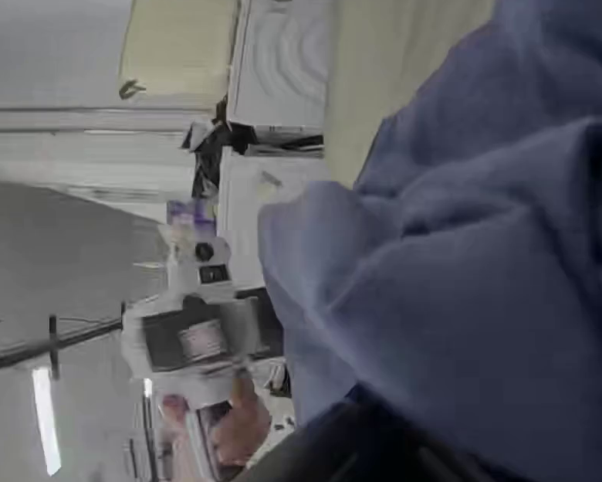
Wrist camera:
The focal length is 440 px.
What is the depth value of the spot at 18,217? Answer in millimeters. 5214 mm.
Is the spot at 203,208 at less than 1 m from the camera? No.
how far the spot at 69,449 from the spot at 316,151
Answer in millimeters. 5340 mm.
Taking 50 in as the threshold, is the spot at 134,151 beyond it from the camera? Yes.
